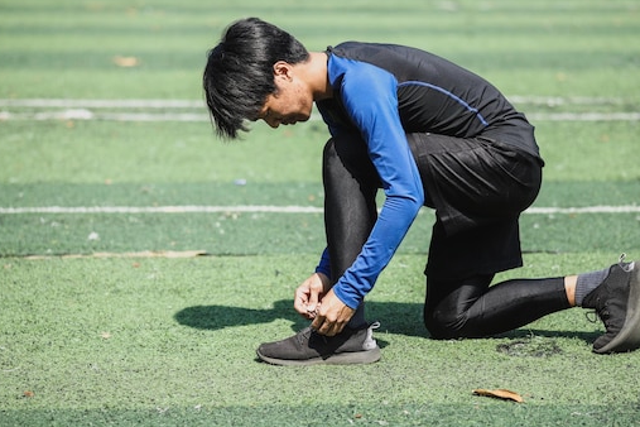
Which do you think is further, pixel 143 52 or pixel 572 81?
pixel 143 52

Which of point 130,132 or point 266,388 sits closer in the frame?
point 266,388

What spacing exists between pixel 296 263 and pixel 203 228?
1.28 meters

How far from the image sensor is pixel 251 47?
22.9 feet

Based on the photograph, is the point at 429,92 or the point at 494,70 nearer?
the point at 429,92

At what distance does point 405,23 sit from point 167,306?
63.6 ft

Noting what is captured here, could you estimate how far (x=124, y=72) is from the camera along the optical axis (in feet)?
70.0

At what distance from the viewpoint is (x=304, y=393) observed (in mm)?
7112

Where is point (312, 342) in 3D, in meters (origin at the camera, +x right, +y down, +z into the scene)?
(-0.03, 0.48, 7.59)

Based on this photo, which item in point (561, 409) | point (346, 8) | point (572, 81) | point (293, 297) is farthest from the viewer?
point (346, 8)

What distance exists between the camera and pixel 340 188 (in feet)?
24.1

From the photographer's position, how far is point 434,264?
7.90m

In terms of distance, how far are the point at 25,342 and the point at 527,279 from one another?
1962mm

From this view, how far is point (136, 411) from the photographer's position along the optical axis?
268 inches

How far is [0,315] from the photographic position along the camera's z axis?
862cm

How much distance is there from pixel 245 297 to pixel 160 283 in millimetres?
530

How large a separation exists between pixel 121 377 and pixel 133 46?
17.6m

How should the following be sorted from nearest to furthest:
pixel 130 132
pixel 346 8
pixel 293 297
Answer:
1. pixel 293 297
2. pixel 130 132
3. pixel 346 8

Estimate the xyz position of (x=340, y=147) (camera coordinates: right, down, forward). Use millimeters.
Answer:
(72, -238, 7374)

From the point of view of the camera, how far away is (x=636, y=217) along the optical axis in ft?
37.8

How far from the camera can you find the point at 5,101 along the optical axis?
18.2 metres

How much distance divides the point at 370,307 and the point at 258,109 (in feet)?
6.81

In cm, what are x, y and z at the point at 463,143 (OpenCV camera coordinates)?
(52, -25, 748)
